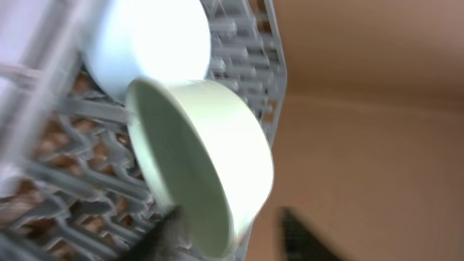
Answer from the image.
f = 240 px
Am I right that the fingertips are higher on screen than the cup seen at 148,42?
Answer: No.
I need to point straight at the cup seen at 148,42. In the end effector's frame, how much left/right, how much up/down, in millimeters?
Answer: Shift 58 mm left and 59 mm up.
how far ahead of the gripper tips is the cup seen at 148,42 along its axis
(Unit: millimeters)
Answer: Something like 105 mm.
